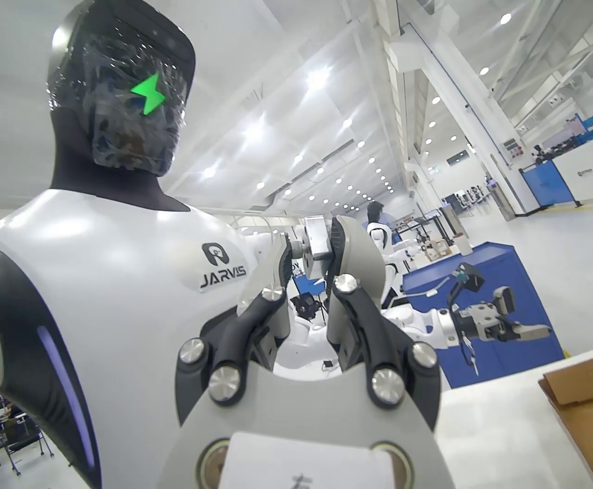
Q1. Find the depth of point [302, 10]. (Unit: feet) Round it.
A1. Estimated at 9 ft.

Q2. what is distance between point [218, 109] and point [242, 208]
(Unit: feet) Round it.
A2. The distance is about 9 ft.

Q3. Is point [308, 132] nearer the camera than point [242, 208], or is it the reverse?
A3. point [308, 132]

Q4. Estimate the distance from the camera to point [140, 111]. (Unit: feet) Round it.
A4. It's about 1 ft away.

Q5. Estimate how far from the lens point [218, 109] is. (Unit: feet) Round it.
A5. Maybe 11 ft.

Q6. How far off is point [308, 132] from point [144, 267] (feet)? Round it.
A6. roughly 16 ft

